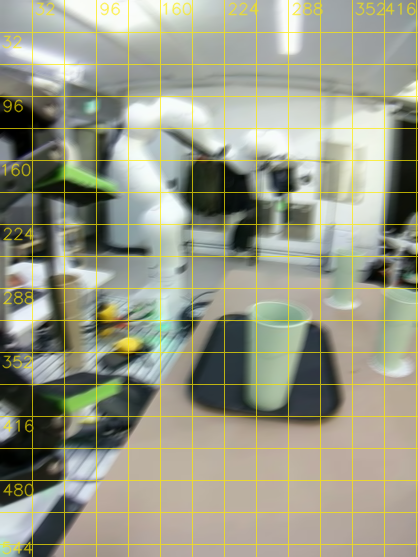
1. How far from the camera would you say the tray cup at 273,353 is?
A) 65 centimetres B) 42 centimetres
B)
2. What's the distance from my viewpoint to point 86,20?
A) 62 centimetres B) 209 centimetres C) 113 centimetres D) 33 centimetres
B)
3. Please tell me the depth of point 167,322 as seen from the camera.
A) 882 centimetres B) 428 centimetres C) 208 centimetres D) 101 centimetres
D)
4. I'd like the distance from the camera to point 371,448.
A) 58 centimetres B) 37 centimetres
B)
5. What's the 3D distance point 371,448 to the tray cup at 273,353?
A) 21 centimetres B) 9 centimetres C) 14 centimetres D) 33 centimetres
A)
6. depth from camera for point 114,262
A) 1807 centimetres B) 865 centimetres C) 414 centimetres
C)
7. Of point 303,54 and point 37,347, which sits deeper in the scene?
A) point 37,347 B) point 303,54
B)
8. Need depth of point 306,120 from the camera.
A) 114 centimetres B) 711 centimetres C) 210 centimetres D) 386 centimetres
D)
